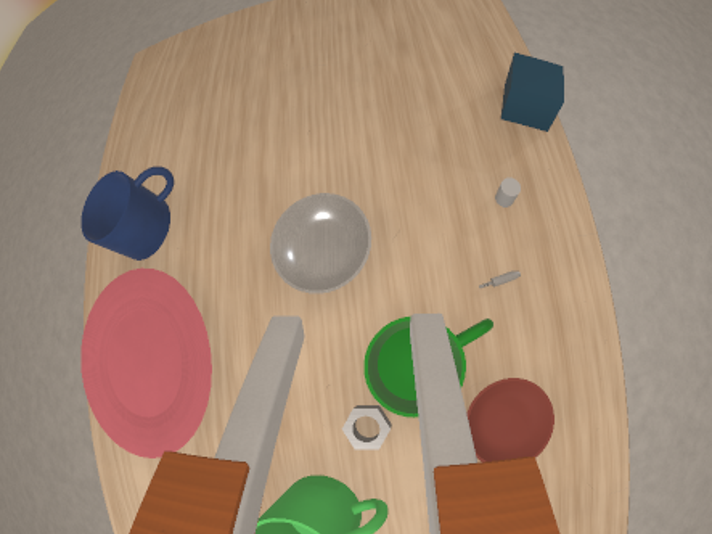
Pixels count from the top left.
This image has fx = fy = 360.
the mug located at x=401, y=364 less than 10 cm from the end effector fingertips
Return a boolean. false
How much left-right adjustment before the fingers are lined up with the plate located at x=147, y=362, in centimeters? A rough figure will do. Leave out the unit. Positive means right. -27
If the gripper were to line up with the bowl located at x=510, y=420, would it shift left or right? right
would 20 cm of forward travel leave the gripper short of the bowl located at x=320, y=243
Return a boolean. true
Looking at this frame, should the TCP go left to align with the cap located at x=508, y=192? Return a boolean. false
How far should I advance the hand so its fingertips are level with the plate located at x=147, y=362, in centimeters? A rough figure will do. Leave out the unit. 17
